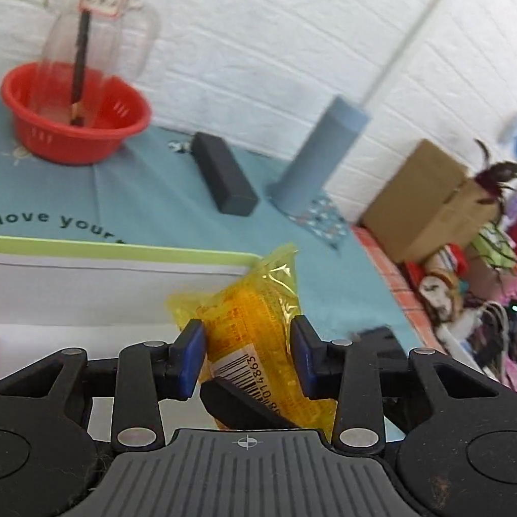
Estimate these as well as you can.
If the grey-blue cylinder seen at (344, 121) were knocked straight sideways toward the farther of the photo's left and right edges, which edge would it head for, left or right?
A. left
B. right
A.
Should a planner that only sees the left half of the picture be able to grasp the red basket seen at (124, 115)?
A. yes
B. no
A.
